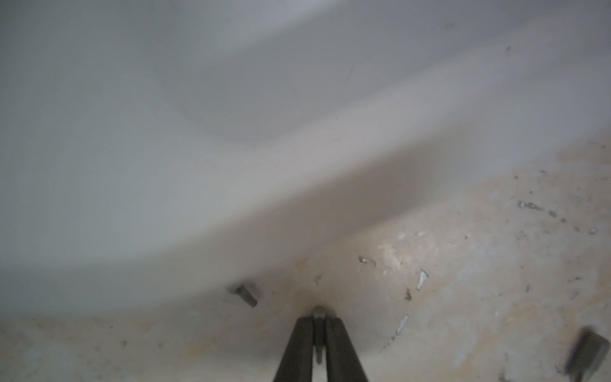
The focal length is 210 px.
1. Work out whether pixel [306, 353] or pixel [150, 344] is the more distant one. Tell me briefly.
Pixel [150, 344] is further away.
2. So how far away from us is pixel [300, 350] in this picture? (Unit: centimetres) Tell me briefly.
It's about 7.1 centimeters away.
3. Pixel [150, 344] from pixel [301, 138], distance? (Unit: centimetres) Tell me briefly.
Roughly 10.8 centimeters in a straight line.
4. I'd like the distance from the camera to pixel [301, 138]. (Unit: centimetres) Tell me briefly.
The depth is 7.5 centimeters.
